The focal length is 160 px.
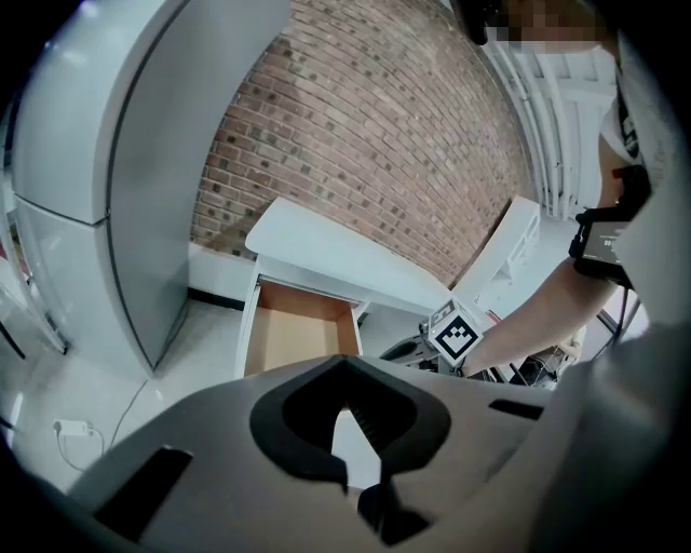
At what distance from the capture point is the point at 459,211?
1073 millimetres

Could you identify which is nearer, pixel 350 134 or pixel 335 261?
pixel 335 261

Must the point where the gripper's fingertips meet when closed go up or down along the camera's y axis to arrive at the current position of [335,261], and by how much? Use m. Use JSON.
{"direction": "up", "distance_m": 0.089}

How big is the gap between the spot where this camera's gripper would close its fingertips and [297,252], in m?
0.246

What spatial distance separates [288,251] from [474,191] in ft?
4.865

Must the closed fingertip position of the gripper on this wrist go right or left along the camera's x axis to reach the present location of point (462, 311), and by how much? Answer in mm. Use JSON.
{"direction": "right", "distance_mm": 168}

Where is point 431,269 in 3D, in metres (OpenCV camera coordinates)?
(0.766, -0.069, 1.343)

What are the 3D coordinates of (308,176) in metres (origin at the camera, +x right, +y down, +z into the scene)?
(-0.175, -0.484, 0.699)

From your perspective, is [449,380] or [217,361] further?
[217,361]

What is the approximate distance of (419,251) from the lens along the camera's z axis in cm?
117.9

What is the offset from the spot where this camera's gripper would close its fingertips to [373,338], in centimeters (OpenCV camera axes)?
(19.2, 38.1, 99.3)

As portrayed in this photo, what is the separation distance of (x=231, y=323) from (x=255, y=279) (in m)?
0.751

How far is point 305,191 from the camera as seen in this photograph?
2.415ft

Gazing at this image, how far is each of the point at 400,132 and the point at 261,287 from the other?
3.227 feet

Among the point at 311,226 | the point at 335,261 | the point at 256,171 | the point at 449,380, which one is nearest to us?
the point at 449,380

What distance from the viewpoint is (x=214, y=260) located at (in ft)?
2.427

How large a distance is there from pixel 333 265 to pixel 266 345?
27.2cm

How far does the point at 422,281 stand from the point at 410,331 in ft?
0.981

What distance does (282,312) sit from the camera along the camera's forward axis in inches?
18.60

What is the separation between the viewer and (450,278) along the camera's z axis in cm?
152.8

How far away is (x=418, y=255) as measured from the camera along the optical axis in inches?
47.31

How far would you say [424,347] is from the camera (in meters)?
0.256

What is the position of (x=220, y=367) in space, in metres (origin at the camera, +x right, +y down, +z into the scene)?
(-0.612, 0.448, 0.629)

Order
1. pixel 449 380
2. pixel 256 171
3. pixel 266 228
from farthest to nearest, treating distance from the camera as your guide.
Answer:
pixel 256 171, pixel 266 228, pixel 449 380

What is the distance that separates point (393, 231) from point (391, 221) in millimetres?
73

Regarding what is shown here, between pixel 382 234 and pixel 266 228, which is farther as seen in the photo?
pixel 382 234

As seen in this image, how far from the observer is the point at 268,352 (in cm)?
37.3
